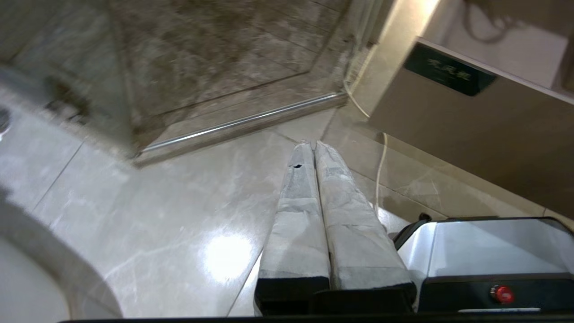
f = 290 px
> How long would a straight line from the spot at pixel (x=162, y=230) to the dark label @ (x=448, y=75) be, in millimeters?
That's roughly 708 mm.
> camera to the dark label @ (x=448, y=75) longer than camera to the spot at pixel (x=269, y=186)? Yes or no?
No.
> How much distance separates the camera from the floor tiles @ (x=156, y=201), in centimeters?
76.9 cm or so.
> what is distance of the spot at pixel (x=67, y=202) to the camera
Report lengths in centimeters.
Roughly 77.8 cm from the viewpoint.
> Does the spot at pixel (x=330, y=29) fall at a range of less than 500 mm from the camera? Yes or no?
No.
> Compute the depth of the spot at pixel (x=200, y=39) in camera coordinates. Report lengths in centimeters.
87.6 cm.
